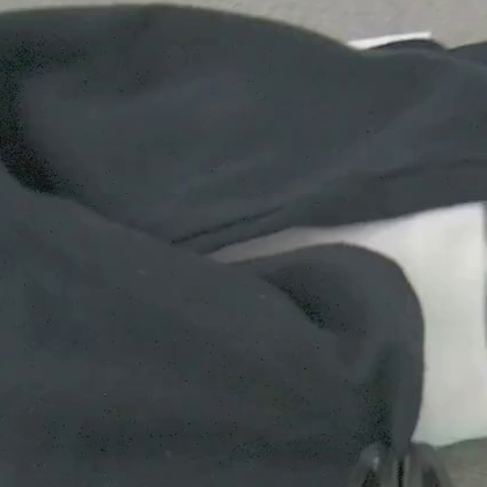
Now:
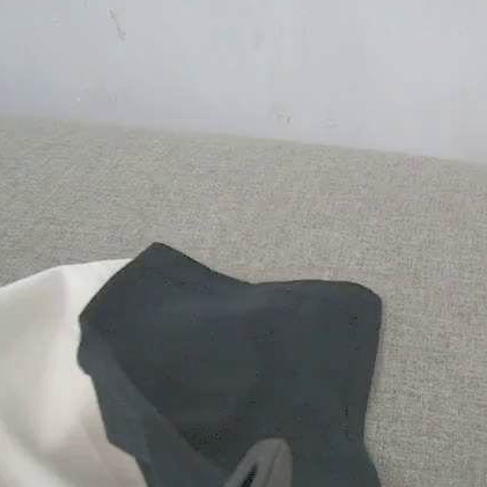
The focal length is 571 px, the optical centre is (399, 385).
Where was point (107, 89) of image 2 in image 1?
out of view
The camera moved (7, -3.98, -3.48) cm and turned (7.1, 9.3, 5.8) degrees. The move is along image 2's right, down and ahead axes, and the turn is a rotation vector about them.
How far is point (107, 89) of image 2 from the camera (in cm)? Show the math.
Same point in image 1: out of view, so can't triangulate
Estimated depth ~ 46.4 cm
